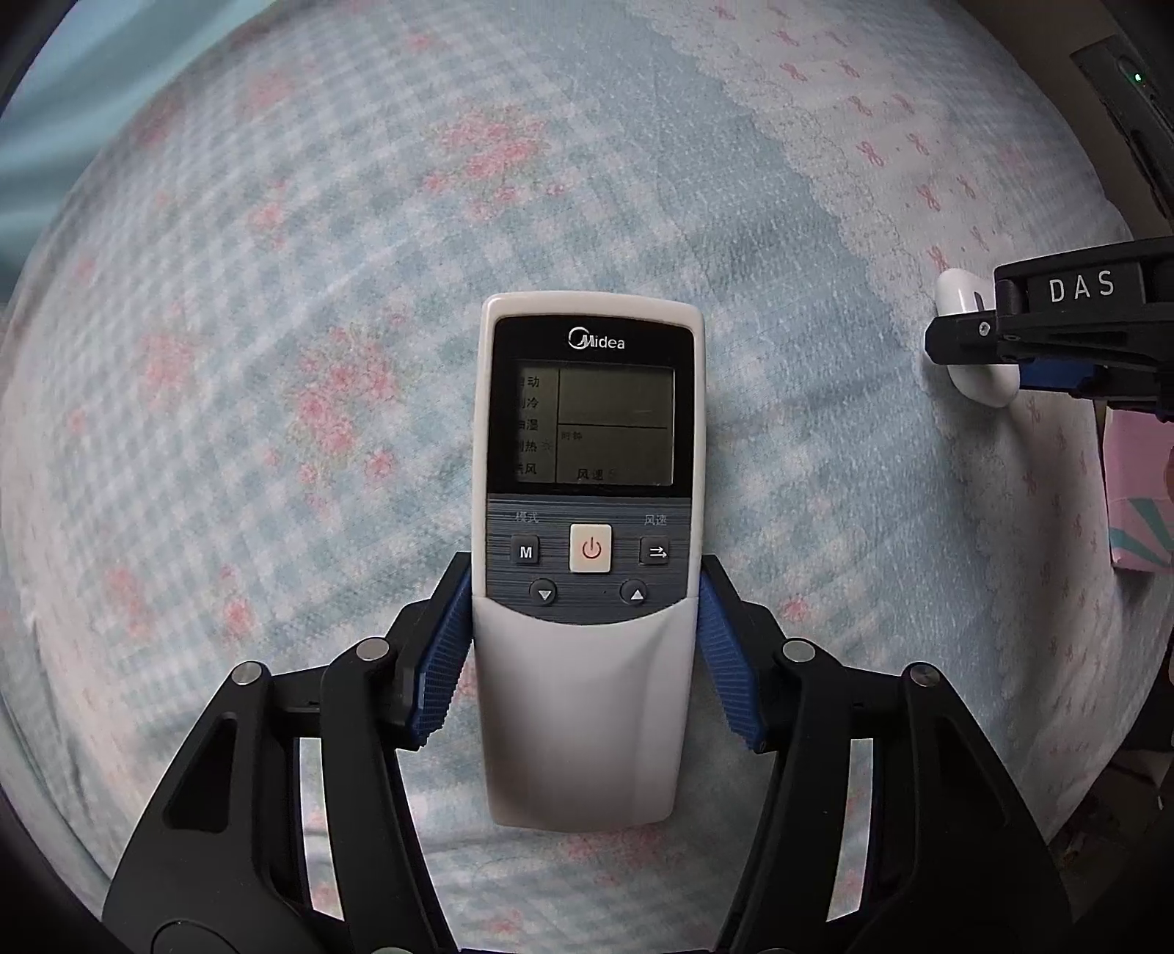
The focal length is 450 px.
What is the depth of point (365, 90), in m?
0.144
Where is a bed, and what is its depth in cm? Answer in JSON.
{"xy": [307, 241], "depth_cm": 13.7}
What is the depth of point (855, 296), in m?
0.148
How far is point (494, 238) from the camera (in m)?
0.140
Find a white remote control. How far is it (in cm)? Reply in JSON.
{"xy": [591, 566], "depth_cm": 10.5}
